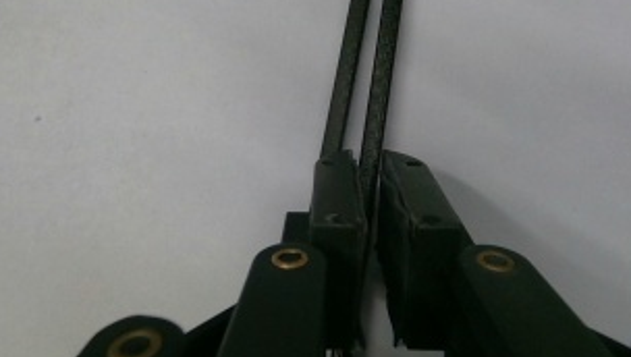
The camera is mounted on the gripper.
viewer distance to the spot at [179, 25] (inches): 5
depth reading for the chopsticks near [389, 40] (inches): 5
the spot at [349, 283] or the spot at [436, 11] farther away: spot at [436, 11]
